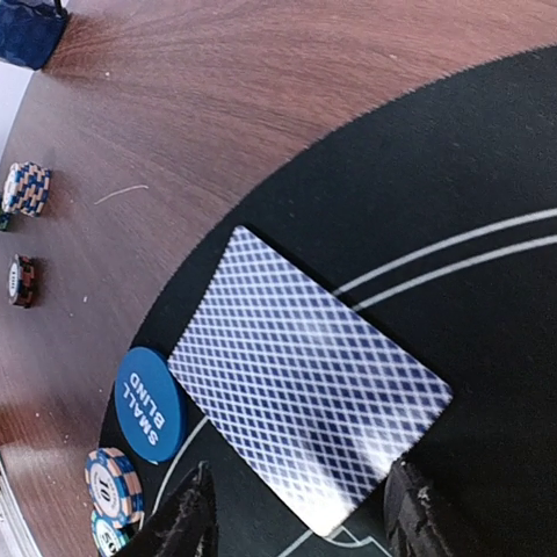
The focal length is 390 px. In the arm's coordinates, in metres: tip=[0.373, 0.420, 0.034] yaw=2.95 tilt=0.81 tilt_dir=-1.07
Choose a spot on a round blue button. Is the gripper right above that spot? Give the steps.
Round blue button: pixel (150, 409)
Going straight down, the gripper lands at: (330, 472)
Offset right in the picture ≈ -0.081 m
Offset up in the picture ≈ 0.012 m
Picture right, in the arm's axes = (cos(yaw), sin(yaw)) = (cos(2.95), sin(2.95)) = (-0.982, 0.190)
Picture up, in the arm's axes = (-sin(yaw), cos(yaw)) = (-0.190, -0.982)
Move = offset right × picture right + offset up × picture up = -0.081 × (-0.982, 0.190) + 0.012 × (-0.190, -0.982) = (0.077, -0.027) m
New position = tip + move = (0.373, 0.420) + (0.077, -0.027) = (0.450, 0.393) m
Distance to move = √(0.077² + (-0.027)²) = 0.082 m
Lined up (within 0.02 m)? 0.082 ≥ 0.02, so no
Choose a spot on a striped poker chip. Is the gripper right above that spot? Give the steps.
Striped poker chip: pixel (111, 478)
Going straight down, the gripper lands at: (330, 472)
Offset right in the picture ≈ -0.109 m
Offset up in the picture ≈ -0.026 m
Picture right, in the arm's axes = (cos(yaw), sin(yaw)) = (cos(2.95), sin(2.95)) = (-0.982, 0.190)
Picture up, in the arm's axes = (-sin(yaw), cos(yaw)) = (-0.190, -0.982)
Move = offset right × picture right + offset up × picture up = -0.109 × (-0.982, 0.190) + (-0.026) × (-0.190, -0.982) = (0.112, 0.005) m
New position = tip + move = (0.373, 0.420) + (0.112, 0.005) = (0.485, 0.425) m
Distance to move = √(0.112² + 0.005²) = 0.112 m
Lined up (within 0.02 m)? 0.112 ≥ 0.02, so no
